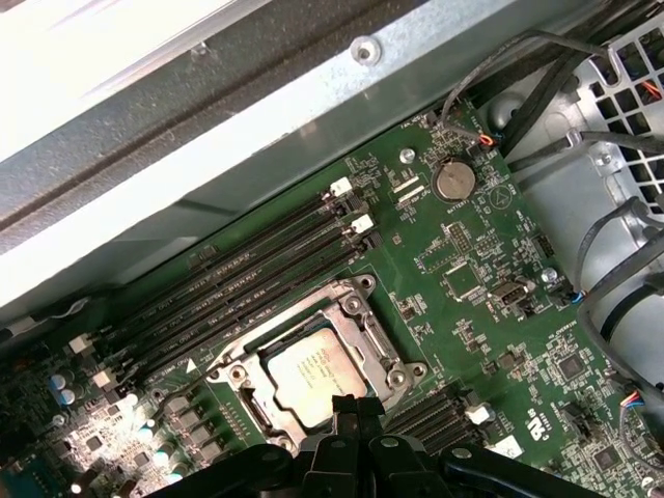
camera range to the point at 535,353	22.4cm
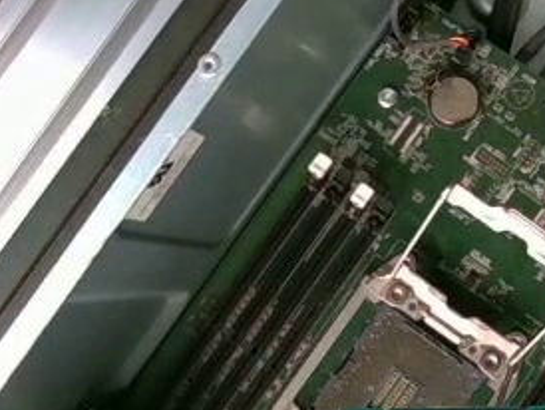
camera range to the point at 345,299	32.3cm
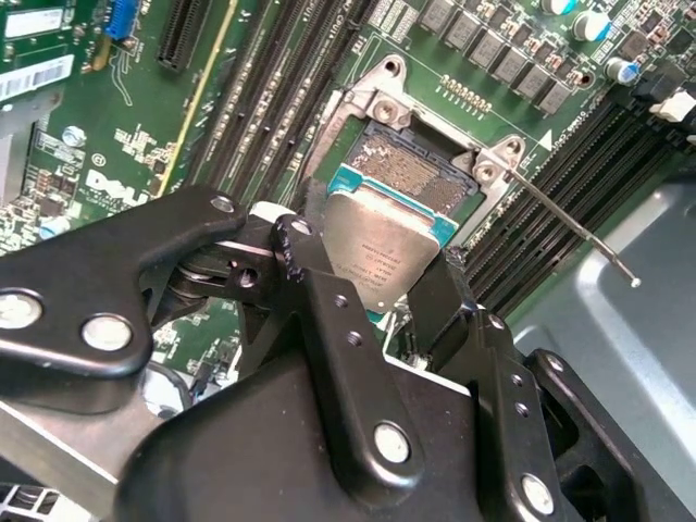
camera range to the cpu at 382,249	14.4cm
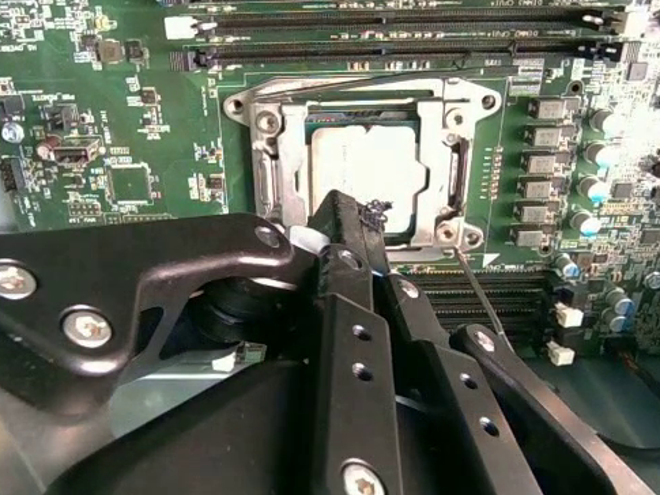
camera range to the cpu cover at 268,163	20.4cm
